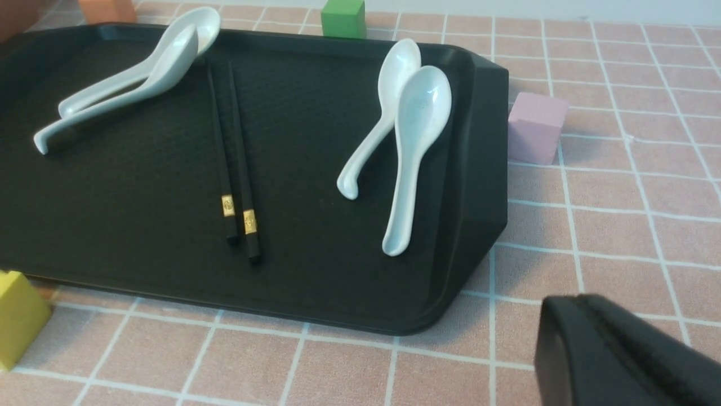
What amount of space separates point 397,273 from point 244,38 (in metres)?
0.307

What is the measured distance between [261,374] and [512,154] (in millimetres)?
222

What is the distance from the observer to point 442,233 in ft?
0.977

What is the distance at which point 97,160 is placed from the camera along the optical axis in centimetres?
37.5

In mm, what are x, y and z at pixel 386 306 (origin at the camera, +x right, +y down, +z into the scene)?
(8, 50, 269)

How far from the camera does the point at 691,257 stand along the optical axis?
29.3cm

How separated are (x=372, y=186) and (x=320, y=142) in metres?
0.063

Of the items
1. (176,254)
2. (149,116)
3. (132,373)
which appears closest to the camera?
(132,373)

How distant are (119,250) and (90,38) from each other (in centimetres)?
30.1

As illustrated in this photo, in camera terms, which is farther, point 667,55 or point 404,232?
point 667,55

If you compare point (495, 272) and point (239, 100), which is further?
point (239, 100)

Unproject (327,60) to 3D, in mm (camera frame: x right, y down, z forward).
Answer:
(-39, -136, 458)

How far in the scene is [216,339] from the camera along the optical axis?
26.4 cm

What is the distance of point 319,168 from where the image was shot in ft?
1.154

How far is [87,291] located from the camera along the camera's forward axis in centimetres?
29.3

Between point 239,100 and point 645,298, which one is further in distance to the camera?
point 239,100

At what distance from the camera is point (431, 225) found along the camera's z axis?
1.013ft

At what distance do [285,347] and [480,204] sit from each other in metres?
0.127

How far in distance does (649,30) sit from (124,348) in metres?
0.515

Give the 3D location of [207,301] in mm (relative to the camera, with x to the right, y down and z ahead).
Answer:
(-87, 47, 271)

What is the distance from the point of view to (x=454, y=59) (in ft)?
1.369

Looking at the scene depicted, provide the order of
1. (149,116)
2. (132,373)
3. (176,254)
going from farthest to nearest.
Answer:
(149,116) → (176,254) → (132,373)

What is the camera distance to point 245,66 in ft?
1.501
